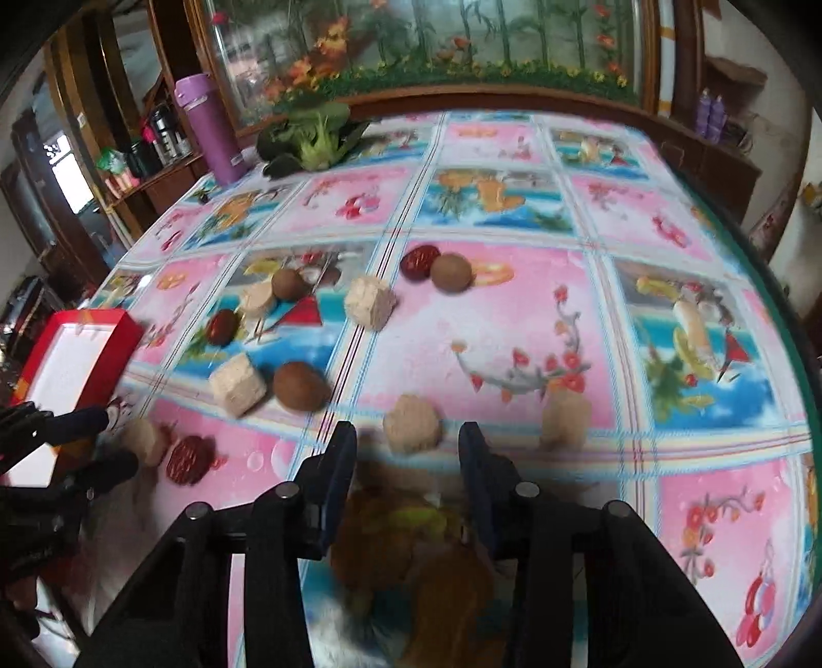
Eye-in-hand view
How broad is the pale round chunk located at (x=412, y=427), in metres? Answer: 0.023m
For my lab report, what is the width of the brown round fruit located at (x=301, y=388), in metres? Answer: 0.027m
